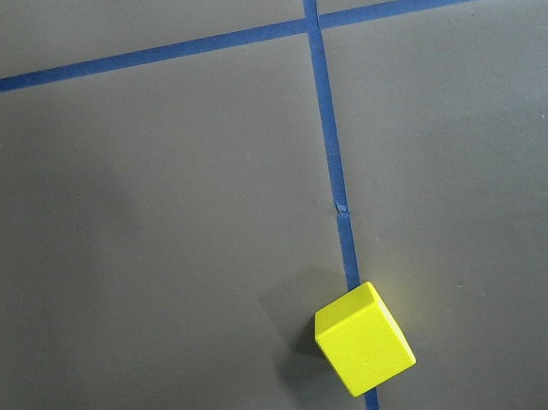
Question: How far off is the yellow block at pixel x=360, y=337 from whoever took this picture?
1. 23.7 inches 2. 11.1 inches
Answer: 2. 11.1 inches

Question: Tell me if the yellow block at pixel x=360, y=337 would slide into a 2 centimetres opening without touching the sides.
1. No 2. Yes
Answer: 1. No

